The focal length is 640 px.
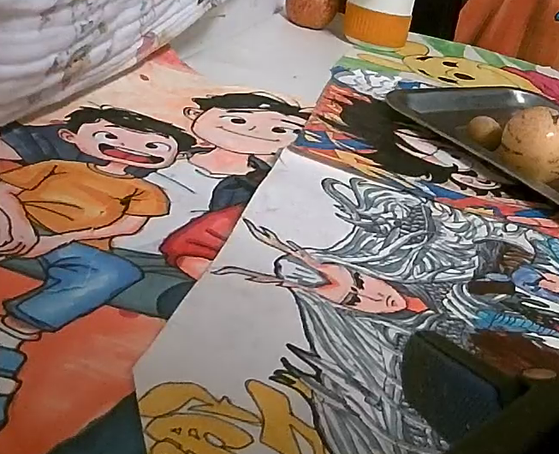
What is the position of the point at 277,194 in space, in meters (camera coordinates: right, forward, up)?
(-0.001, 0.310, 0.016)

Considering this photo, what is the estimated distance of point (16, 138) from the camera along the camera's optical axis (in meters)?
0.306

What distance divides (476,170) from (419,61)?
12.98 inches

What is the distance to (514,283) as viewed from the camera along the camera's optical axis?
0.279 m

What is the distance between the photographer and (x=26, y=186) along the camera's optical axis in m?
0.271

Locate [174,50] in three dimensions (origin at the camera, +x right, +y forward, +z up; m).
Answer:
(-0.081, 0.477, 0.137)

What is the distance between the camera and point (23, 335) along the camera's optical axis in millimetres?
191

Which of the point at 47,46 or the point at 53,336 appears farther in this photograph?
the point at 47,46

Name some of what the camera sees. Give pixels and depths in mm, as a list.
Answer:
- small brown fruit (484, 129): 445 mm
- drawings (56, 239): 245 mm

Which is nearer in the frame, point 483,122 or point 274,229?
point 274,229

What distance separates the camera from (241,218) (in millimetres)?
285

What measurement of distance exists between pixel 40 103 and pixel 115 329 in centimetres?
16.6

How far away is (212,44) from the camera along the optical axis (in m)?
0.579

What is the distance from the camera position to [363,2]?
69.3 centimetres

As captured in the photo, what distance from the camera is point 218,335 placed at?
8.23 inches

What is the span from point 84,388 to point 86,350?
1.7 centimetres

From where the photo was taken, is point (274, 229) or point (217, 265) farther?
point (274, 229)

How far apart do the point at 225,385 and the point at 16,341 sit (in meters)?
0.068
